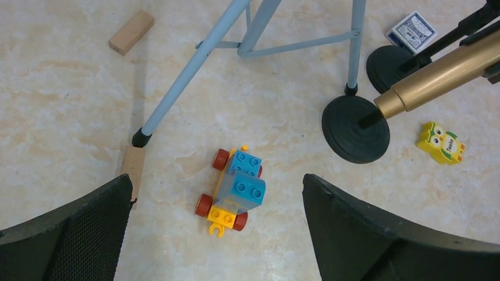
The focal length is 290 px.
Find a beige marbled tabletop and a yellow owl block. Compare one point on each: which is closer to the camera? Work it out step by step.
Beige marbled tabletop: pixel (27, 116), depth ≈ 36.1 cm
Yellow owl block: pixel (442, 143), depth ≈ 47.1 cm
Compare the depths: 36.1 < 47.1
Closer: beige marbled tabletop
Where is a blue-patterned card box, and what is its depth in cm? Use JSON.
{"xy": [412, 32], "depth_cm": 54.5}
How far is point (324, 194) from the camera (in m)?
0.119
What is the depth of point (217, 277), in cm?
34.8
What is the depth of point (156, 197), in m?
0.363
